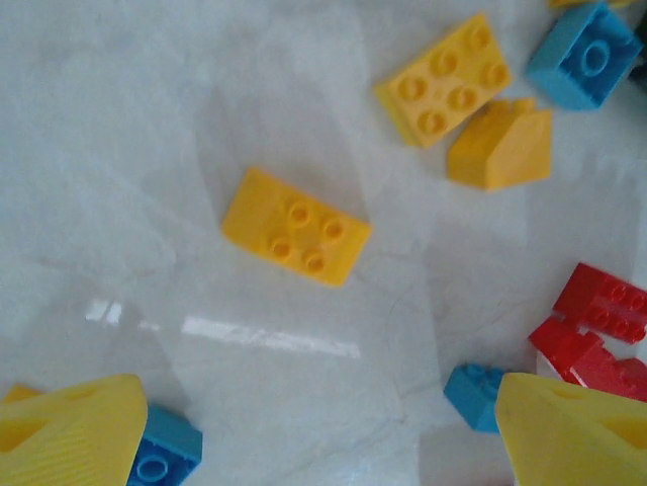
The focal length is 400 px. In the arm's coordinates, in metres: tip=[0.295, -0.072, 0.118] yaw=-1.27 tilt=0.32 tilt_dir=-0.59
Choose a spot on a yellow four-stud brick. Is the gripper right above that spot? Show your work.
Yellow four-stud brick: at (295, 228)
Going straight down, the gripper lands at: (265, 268)
Error right in the image ≈ 0.010 m
Error up in the image ≈ 0.023 m
Image right, in the arm's axes = (cos(yaw), sin(yaw)) = (cos(-1.27), sin(-1.27)) = (0.296, -0.955)
Image up, in the arm's axes = (-sin(yaw), cos(yaw)) = (0.955, 0.296)
Move = error right × image right + error up × image up = 0.010 × (0.296, -0.955) + 0.023 × (0.955, 0.296) = (0.025, -0.003) m
Goal = tip + move = (0.295, -0.072) + (0.025, -0.003) = (0.320, -0.075) m
Length of the move = √(0.025² + (-0.003)²) = 0.025 m
Lined up (within 0.02 m)? 0.025 ≥ 0.02, so no
